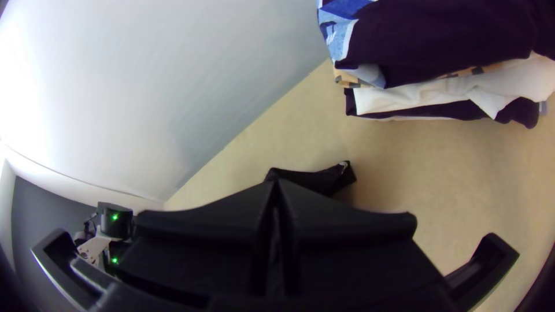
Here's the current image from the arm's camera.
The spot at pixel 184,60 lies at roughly 16.3 inches from the camera.
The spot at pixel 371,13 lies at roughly 4.9 inches from the camera.
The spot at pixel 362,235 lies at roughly 1.4 inches from the camera.
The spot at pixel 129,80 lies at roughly 15.6 inches from the camera.
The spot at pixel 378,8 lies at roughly 4.7 inches from the camera.
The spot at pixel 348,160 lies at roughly 11.1 inches from the camera.
